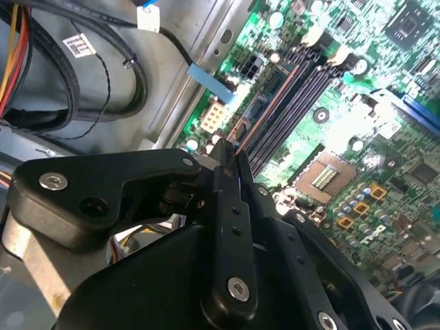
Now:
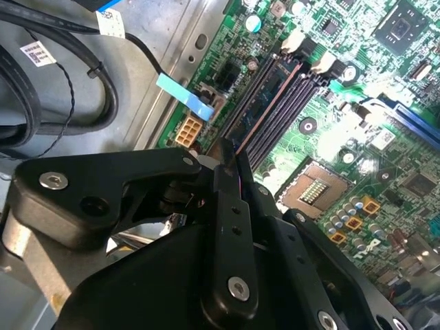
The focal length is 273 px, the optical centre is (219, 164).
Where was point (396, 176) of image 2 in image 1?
[401, 164]
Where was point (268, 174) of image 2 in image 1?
[283, 160]
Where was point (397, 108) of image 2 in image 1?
[404, 99]
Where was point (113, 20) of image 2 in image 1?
[151, 16]
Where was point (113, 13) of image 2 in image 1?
[153, 9]
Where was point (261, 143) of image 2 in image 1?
[278, 131]
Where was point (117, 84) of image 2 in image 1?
[148, 74]
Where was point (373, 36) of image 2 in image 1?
[383, 33]
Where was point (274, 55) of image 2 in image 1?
[294, 49]
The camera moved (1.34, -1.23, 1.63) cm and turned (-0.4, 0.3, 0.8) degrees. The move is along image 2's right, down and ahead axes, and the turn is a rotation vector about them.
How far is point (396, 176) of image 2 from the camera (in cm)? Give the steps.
In image 1: (401, 164)
Lens distortion: small
With the camera's turn undone = (401, 164) rotated by (0.4, -0.3, -0.8) degrees = (399, 160)
Disparity in y = 160 - 176 = -16 px
Pixels from centre = 160 - 164 = -4 px
Depth = (focal length * move down - pixels from centre * move ahead) / disparity = (273 * (-1.23) - (-4) * 1.63) / (-16) = (-335.79 - (-6.52)) / (-16) = -329.27 / (-16) = 20.6 cm
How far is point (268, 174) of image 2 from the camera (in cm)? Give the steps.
In image 1: (283, 160)
Lens distortion: small
With the camera's turn undone = (283, 160) rotated by (0.4, -0.3, -0.8) degrees = (281, 157)
Disparity in y = 157 - 174 = -17 px
Pixels from centre = 157 - 164 = -7 px
Depth = (focal length * move down - pixels from centre * move ahead) / disparity = (273 * (-1.23) - (-7) * 1.63) / (-17) = (-335.79 - (-11.41)) / (-17) = -324.38 / (-17) = 19.1 cm
